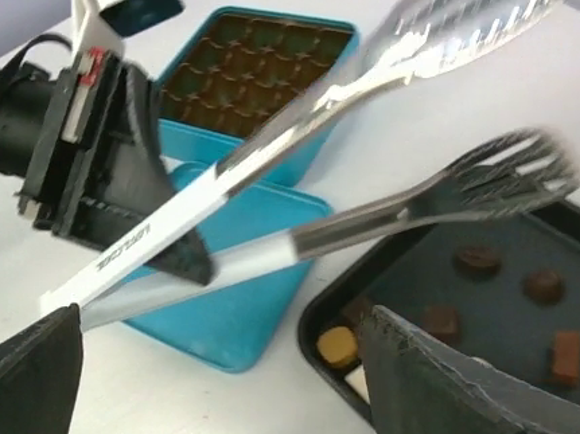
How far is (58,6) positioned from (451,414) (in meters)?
0.923

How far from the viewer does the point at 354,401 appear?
0.419 m

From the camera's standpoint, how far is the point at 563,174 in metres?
0.292

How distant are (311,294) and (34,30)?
2.116 feet

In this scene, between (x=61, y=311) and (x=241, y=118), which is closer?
(x=61, y=311)

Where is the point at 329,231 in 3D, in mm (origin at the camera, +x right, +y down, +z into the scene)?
(19, 8, 301)

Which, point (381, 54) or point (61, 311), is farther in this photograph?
point (381, 54)

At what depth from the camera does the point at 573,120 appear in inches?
22.14

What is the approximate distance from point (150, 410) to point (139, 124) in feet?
0.879

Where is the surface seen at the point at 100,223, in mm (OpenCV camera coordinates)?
(-101, 4, 302)

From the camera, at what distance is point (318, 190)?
56.9cm

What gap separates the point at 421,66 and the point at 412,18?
0.054ft

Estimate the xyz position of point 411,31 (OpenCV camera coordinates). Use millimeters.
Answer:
(39, -61, 202)

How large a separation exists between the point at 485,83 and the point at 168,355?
40.7cm

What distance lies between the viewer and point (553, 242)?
0.492m

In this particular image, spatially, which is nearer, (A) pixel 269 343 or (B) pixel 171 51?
(A) pixel 269 343

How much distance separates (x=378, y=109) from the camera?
616 millimetres

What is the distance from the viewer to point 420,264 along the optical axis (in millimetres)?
502

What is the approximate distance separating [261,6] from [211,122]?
243 millimetres

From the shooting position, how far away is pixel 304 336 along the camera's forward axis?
456 millimetres

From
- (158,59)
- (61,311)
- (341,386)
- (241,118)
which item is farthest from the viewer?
(158,59)

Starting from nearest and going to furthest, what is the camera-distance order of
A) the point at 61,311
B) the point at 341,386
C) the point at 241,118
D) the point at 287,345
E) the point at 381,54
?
the point at 61,311 → the point at 381,54 → the point at 341,386 → the point at 287,345 → the point at 241,118

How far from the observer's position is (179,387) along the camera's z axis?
471mm
